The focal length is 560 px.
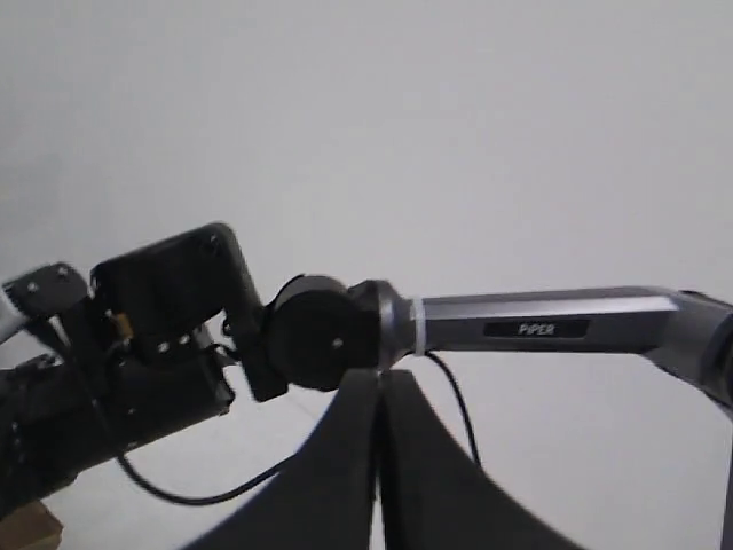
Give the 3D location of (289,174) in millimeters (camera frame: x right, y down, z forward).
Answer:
(-121, -118, 876)

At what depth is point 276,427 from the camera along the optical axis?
0.770 metres

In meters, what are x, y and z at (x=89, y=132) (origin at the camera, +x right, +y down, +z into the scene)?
(-0.507, -0.216, 1.041)

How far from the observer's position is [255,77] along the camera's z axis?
0.885 m

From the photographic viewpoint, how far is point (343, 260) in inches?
33.12

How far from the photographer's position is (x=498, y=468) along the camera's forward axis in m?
0.750

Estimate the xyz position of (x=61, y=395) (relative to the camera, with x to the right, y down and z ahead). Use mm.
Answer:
(-165, 78, 308)

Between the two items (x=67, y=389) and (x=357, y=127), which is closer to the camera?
(x=67, y=389)

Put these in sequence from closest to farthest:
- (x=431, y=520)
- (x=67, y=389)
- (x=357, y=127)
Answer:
(x=431, y=520) < (x=67, y=389) < (x=357, y=127)

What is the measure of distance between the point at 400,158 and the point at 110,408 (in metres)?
0.554

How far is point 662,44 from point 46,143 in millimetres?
1046

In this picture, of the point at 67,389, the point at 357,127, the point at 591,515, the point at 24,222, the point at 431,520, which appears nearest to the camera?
the point at 431,520

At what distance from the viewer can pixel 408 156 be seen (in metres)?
0.782

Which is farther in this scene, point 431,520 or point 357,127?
point 357,127

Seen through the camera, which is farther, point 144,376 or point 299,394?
point 299,394

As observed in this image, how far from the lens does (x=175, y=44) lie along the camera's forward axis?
94.3cm

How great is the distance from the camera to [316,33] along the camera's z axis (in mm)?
831

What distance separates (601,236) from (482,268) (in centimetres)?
15.0

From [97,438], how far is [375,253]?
0.539 metres

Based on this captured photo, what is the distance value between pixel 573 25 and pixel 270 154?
463mm

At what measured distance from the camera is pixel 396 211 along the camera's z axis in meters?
0.796

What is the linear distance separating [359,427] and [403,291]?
71.1 centimetres

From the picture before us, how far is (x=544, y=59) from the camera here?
687mm
